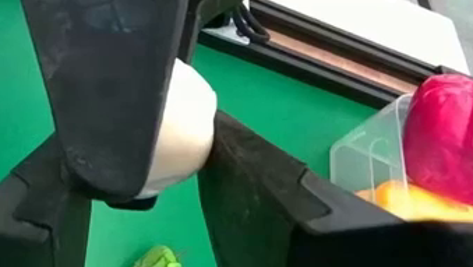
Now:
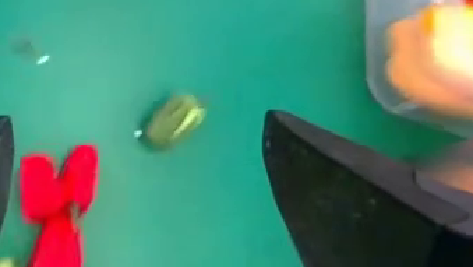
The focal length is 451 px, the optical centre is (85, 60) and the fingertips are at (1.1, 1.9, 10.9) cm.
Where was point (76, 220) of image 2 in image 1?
out of view
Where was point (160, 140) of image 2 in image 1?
out of view
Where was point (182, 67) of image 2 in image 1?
[162, 222]
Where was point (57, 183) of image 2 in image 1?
out of view
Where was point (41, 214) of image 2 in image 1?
out of view
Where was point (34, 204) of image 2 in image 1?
out of view
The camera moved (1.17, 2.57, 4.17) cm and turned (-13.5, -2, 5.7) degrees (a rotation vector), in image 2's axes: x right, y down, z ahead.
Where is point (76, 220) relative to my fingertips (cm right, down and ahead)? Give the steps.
Match in image 1: out of view, so can't triangulate
Depth ≈ 25.8 cm
Right of the camera = (x − centre x) × depth ÷ focal length = (76 − 85) × 25.8 ÷ 451 = -0.5 cm
Down from the camera = (y − centre y) × depth ÷ focal length = (220 − 60) × 25.8 ÷ 451 = 9.2 cm
Offset = (right, down, depth) − fingertips = (-0.5, 9.2, 25.8) − (1.1, 1.9, 10.9) = (-1.6, 7.3, 14.9) cm
Between the fingers? no
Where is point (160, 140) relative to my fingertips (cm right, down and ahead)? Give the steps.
Match in image 1: out of view, so can't triangulate
Depth ≈ 28.2 cm
Right of the camera = (x − centre x) × depth ÷ focal length = (160 − 85) × 28.2 ÷ 451 = 4.7 cm
Down from the camera = (y − centre y) × depth ÷ focal length = (140 − 60) × 28.2 ÷ 451 = 5.0 cm
Offset = (right, down, depth) − fingertips = (4.7, 5.0, 28.2) − (1.1, 1.9, 10.9) = (3.6, 3.1, 17.3) cm
Between the fingers? no
